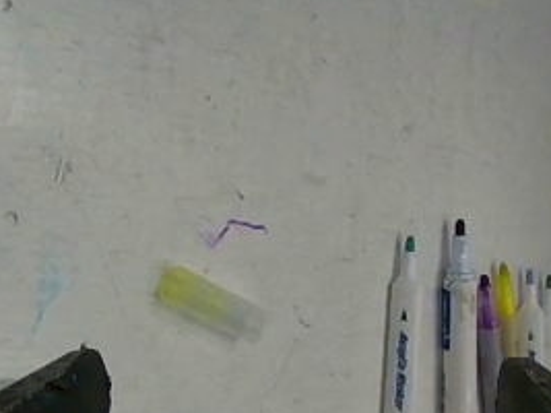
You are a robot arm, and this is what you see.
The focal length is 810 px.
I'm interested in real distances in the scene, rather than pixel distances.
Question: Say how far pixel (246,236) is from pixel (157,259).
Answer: 0.038 m.

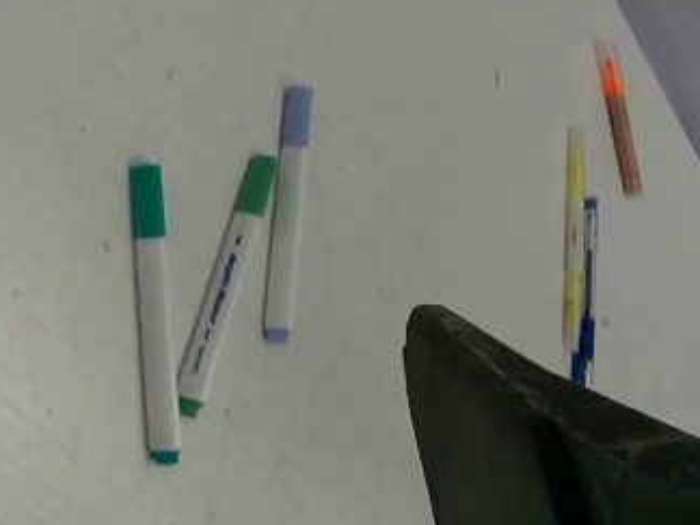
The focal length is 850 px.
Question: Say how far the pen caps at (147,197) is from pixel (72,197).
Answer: 0.032 m.

